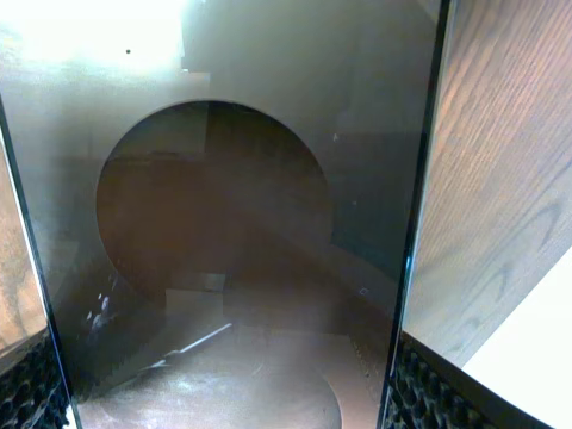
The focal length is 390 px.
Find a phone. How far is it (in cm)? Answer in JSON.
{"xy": [215, 123], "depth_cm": 7.1}
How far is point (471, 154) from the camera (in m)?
0.29
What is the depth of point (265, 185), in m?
0.07
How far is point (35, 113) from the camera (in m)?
0.07
